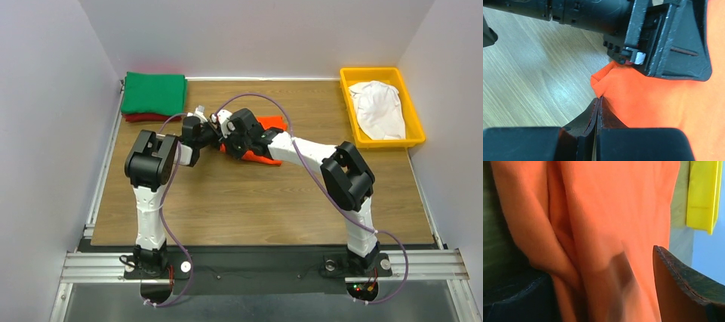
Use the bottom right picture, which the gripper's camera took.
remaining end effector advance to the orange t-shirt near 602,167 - 4.2 cm
